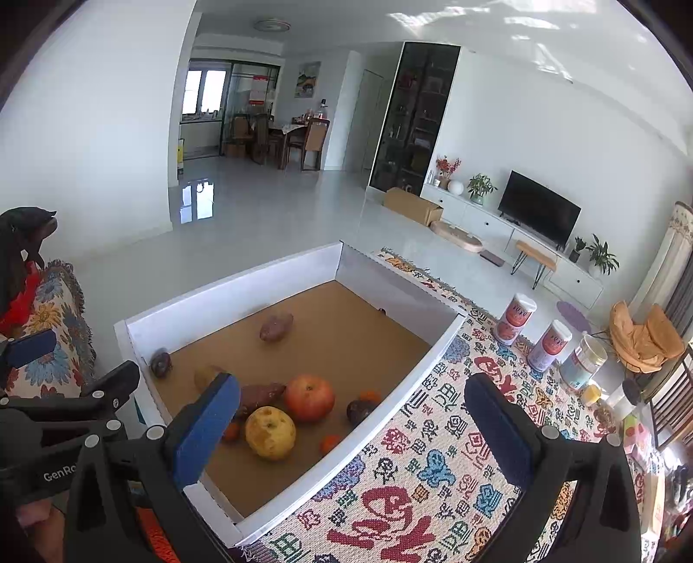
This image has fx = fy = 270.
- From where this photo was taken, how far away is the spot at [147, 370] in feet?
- Around 1.0 ft.
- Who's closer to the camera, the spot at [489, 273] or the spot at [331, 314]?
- The spot at [331, 314].
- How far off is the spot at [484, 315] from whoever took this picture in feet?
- Around 2.1 ft.
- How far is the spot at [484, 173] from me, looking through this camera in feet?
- Around 8.2 ft.
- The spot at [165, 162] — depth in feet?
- Around 4.3 ft.
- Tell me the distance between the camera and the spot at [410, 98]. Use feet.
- Around 8.5 ft.
